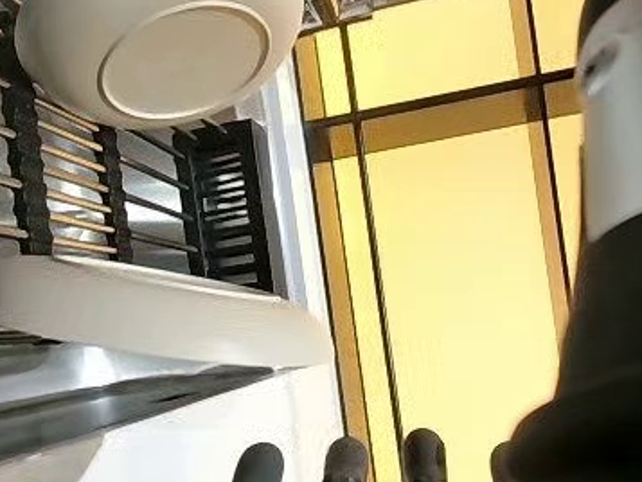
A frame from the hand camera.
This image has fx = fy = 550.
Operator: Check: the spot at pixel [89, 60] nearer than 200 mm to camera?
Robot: no
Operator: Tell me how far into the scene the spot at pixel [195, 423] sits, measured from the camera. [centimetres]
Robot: about 33.7 cm
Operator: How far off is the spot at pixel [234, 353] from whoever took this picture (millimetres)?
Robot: about 235 mm
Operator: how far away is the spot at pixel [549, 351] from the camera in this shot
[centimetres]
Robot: about 59.4 cm
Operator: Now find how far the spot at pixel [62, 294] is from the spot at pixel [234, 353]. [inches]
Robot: about 2.8 in
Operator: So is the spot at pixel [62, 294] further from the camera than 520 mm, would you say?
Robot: no
